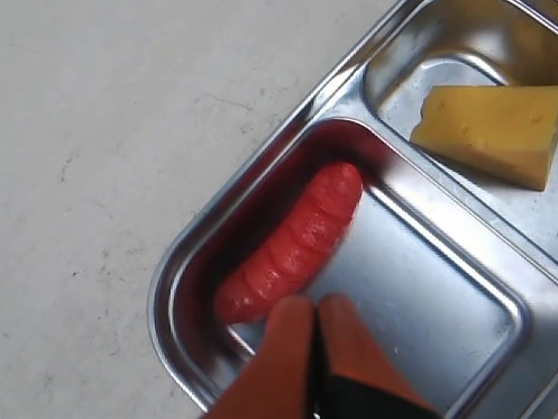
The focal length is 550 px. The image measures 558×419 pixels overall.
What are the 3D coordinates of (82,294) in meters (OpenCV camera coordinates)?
(-0.098, 0.042, 0.286)

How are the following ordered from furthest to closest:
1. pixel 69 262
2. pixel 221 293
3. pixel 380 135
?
pixel 69 262 → pixel 221 293 → pixel 380 135

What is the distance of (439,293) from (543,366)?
0.06m

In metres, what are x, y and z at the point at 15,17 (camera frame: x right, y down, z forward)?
(-0.148, -0.108, 0.319)

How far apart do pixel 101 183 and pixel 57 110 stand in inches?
1.92

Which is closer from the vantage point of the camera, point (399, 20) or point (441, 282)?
point (399, 20)

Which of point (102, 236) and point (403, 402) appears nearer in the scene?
point (403, 402)

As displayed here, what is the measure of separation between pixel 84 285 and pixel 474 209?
19.2 cm

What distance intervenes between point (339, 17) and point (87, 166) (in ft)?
0.52

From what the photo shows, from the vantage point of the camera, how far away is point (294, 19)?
30.0 centimetres

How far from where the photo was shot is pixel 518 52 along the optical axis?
25.8 cm

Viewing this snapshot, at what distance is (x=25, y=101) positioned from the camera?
308 mm

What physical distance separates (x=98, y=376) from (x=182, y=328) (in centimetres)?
7.2

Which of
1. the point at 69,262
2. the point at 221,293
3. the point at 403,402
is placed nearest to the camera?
the point at 403,402

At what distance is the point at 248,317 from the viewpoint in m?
0.26

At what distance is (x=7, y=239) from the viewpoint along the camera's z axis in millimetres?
295

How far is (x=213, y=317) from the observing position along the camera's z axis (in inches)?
10.38

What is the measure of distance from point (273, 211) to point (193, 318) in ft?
0.20

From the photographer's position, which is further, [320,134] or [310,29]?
[310,29]

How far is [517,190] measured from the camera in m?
0.27

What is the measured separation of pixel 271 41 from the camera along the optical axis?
0.982 ft

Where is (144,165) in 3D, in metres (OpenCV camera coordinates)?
(-0.071, -0.023, 0.295)

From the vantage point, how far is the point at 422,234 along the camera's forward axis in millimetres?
271
